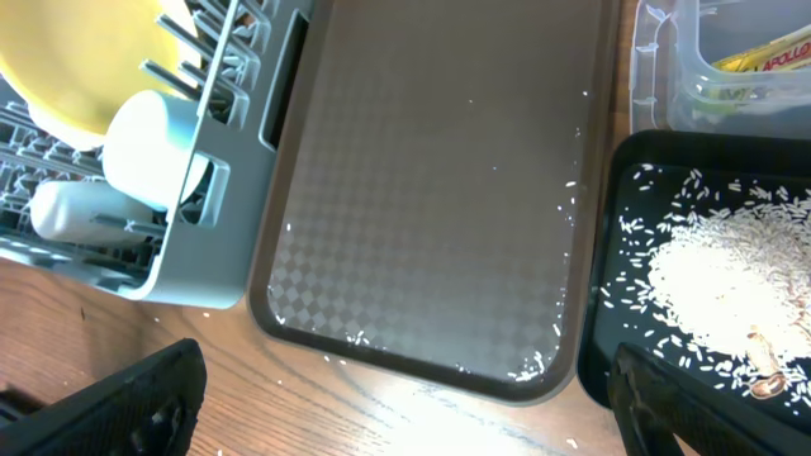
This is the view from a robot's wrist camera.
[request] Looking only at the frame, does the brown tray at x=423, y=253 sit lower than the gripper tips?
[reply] no
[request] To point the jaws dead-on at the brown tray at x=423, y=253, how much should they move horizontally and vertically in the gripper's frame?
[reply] 0.017 m to the right / 0.098 m down
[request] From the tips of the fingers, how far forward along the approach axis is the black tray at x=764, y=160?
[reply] 0.201 m
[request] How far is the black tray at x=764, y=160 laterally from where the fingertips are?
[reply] 0.246 m to the right
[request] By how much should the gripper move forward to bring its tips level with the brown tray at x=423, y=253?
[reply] 0.242 m
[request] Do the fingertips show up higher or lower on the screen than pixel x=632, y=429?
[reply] higher
